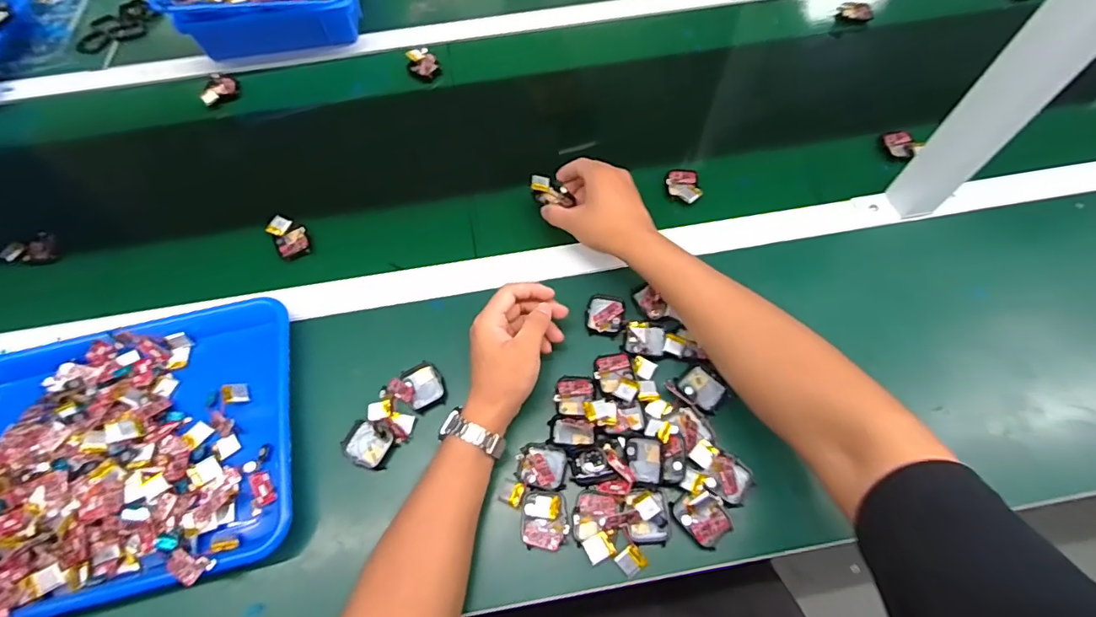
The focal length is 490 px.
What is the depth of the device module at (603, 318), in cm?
51.8
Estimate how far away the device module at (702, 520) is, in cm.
42.4
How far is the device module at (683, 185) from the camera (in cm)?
59.5
